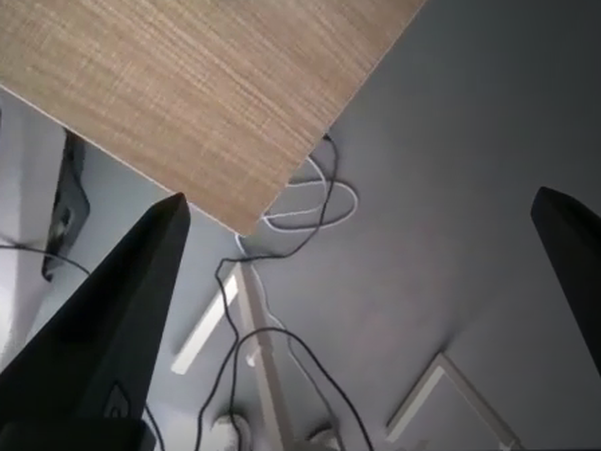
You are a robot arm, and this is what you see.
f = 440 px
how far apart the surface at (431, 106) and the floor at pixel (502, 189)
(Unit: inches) The estimated distance from the floor at pixel (502, 189) to the surface at (431, 106) is 12.9in.
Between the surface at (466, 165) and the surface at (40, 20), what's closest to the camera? Of the surface at (466, 165) and the surface at (40, 20), the lower depth value goes to the surface at (40, 20).
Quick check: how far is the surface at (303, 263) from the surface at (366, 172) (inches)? Going straight from the surface at (303, 263) to the surface at (366, 172) covers 10.6in.
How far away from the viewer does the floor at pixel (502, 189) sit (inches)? The range from the camera to the floor at pixel (502, 189) is 45.6in.
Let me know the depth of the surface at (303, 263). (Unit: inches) Relative to the camera, the surface at (303, 263) sits at a depth of 42.8in.
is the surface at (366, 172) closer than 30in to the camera No.
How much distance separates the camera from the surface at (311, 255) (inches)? Looking through the camera, the surface at (311, 255) is about 42.7in away.
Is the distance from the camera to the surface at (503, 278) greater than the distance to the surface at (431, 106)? Yes.
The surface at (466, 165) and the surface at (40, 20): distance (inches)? The 3D distance between the surface at (466, 165) and the surface at (40, 20) comes to 41.1in.
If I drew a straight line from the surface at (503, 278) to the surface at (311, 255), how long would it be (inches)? In the real scene, the surface at (503, 278) and the surface at (311, 255) are separated by 23.8in, point to point.
